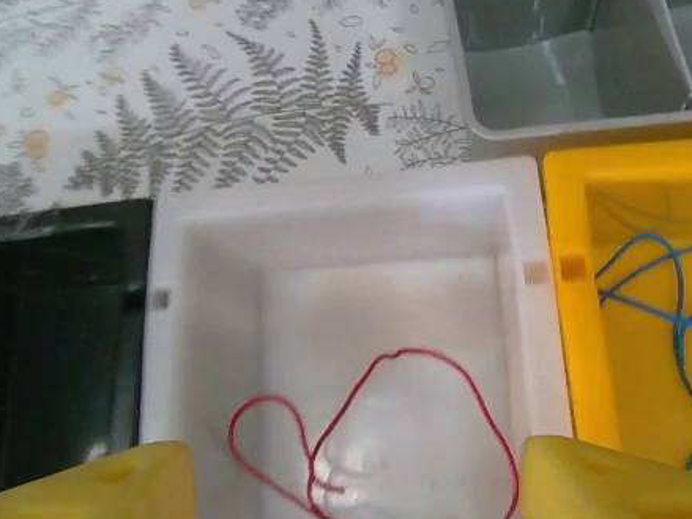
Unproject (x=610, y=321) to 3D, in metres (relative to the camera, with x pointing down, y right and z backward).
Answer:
(0.023, 0.100, -0.232)

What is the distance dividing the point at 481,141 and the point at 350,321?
0.336ft

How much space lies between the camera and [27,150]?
1.026 ft

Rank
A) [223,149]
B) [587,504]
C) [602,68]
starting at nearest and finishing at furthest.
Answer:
[587,504]
[602,68]
[223,149]

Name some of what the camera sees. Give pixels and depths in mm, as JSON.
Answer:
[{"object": "yellow bin", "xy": [563, 297], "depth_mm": 165}, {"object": "gray tray", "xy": [598, 60], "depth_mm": 250}, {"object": "white bin", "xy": [346, 194], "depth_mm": 188}]

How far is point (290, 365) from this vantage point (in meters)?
0.257

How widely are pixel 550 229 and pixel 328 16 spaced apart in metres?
0.177

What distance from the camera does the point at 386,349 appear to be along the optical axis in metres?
0.250

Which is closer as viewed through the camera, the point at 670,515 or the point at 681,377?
the point at 670,515

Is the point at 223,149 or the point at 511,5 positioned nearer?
the point at 511,5

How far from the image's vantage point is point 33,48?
32.8 cm

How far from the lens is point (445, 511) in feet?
0.760

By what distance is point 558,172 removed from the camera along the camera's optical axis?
0.172 metres

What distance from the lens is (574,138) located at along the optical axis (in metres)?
0.177

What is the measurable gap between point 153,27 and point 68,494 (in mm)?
289

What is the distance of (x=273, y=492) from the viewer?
0.808ft

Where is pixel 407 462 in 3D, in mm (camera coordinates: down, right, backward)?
(78, 24, -238)
